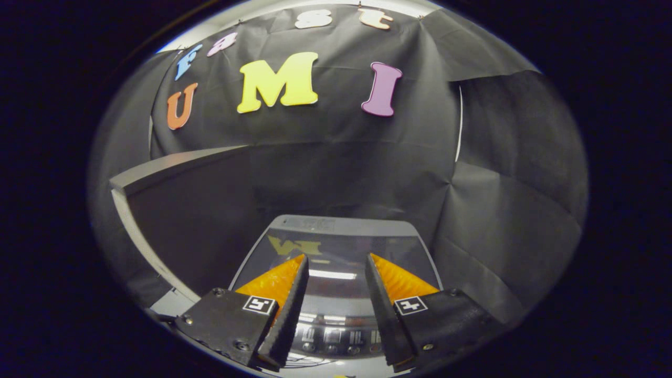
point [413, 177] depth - 49.8cm.
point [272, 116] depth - 40.0cm.
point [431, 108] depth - 40.2cm.
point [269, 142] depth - 43.9cm.
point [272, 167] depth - 47.2cm.
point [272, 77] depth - 33.6cm.
